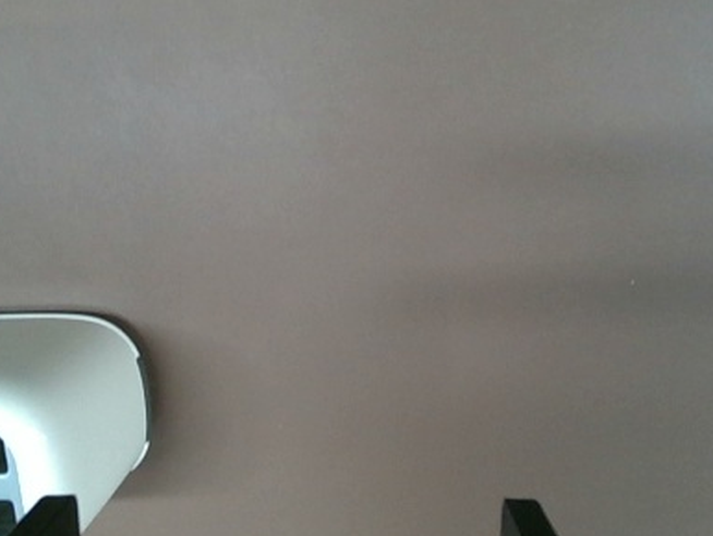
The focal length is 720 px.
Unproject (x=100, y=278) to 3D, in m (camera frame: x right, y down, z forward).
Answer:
(-0.197, 0.008, 0.545)

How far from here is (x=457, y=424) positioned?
55.7cm

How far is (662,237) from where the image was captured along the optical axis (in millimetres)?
524

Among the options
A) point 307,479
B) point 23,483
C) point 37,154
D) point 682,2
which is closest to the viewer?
point 23,483

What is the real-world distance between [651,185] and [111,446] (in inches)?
16.51

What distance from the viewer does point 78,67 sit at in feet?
1.689

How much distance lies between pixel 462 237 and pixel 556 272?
7.4cm

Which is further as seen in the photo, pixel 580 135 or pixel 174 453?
pixel 174 453

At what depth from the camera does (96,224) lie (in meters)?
0.537

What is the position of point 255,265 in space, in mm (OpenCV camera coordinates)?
(-76, -2, 538)

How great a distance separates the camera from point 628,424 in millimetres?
552

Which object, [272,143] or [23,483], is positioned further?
[272,143]

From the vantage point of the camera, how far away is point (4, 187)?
0.534 m

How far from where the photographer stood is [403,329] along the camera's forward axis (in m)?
0.544

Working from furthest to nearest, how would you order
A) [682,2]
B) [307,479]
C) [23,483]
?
[307,479] → [682,2] → [23,483]

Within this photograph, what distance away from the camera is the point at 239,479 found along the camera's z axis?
0.573 meters

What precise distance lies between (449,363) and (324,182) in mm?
167

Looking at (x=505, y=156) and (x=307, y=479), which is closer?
(x=505, y=156)

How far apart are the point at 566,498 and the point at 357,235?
26.5 cm

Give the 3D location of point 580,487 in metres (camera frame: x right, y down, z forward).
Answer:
(0.175, 0.172, 0.564)

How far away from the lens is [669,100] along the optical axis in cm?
50.6

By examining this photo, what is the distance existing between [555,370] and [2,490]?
38.6 centimetres

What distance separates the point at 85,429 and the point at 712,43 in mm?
490
